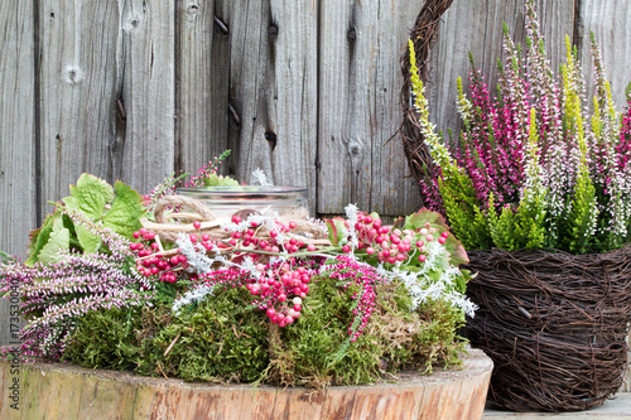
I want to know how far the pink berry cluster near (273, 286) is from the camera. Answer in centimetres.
It's about 56.9 centimetres away.

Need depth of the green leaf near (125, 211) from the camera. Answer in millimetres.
Its depth is about 655 millimetres.

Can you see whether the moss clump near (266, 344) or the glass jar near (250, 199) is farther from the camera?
The glass jar is the farther one.

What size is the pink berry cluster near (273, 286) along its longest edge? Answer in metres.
Somewhere around 0.073 metres.

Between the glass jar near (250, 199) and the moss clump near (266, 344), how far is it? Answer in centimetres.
I get 13.4 centimetres.

